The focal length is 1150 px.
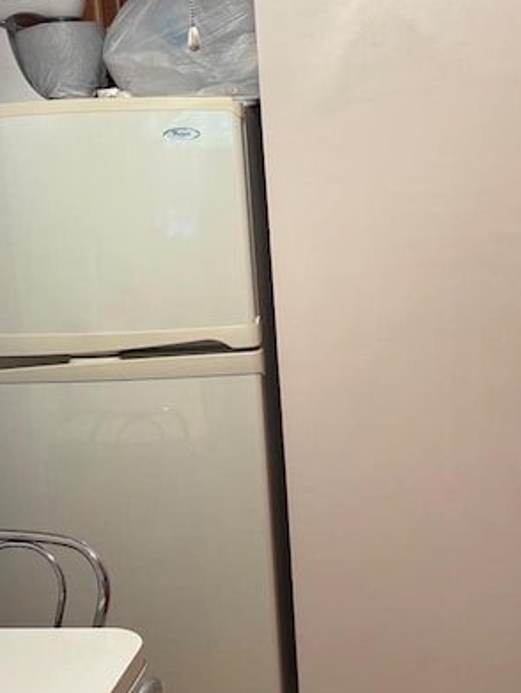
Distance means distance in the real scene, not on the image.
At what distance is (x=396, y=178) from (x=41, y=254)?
2.78 feet

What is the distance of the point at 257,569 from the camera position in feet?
9.30

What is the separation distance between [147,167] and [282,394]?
2.03 feet

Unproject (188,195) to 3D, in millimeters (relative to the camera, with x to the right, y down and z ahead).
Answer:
(-161, -344, 2702)

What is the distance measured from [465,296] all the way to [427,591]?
735 mm

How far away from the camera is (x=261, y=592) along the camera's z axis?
2.84m

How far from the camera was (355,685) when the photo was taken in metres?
2.88

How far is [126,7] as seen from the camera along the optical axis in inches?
114

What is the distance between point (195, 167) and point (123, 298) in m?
0.35

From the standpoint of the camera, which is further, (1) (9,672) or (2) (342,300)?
(2) (342,300)

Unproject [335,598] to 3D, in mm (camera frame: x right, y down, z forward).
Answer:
(188, 629, 2855)

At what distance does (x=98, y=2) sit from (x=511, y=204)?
4.26 ft

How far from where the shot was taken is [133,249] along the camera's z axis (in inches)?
108

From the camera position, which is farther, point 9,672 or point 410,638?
point 410,638

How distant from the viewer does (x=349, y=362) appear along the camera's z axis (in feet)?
9.03

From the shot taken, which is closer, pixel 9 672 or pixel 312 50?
pixel 9 672

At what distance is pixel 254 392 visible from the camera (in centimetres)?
277

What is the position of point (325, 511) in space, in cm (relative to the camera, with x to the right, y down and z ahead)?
(16, 41, 283)

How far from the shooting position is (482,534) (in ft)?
9.01

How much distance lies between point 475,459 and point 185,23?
126 centimetres

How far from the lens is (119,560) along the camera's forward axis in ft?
9.44
